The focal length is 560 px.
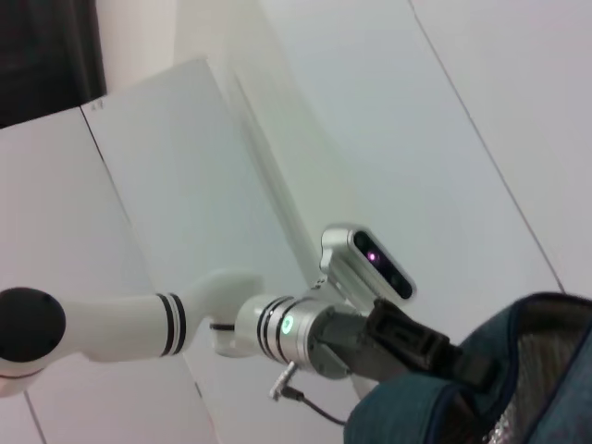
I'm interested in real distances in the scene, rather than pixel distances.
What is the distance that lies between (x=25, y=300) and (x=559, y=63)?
1.777 feet

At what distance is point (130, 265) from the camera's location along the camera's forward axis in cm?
141.8

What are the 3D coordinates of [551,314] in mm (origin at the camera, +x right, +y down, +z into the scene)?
(130, 47, 295)

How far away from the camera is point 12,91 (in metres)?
4.138

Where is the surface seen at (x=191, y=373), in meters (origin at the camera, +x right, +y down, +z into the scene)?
(-0.266, 0.359, 1.357)

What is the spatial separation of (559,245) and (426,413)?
471mm

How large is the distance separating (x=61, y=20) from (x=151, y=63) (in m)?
1.748

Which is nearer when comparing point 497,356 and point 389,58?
point 497,356

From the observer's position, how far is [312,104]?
1088 millimetres

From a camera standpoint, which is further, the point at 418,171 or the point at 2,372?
the point at 418,171

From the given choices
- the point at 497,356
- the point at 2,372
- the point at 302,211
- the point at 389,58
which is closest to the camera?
the point at 497,356

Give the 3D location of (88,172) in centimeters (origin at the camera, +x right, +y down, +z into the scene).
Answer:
(-55.9, -13.6, 147.4)

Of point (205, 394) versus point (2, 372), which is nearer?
point (2, 372)

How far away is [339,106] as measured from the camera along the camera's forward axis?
0.995 meters

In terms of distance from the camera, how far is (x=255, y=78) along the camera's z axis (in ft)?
4.282

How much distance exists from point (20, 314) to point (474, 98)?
556mm

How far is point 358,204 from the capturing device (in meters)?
1.057

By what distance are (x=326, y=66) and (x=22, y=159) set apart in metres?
0.919

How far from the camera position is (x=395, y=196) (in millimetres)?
931

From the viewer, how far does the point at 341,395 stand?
1.335 meters

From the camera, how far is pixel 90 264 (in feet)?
4.644

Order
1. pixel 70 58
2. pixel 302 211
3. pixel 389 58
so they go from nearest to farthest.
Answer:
pixel 389 58 → pixel 302 211 → pixel 70 58

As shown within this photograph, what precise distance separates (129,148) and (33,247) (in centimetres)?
34.4
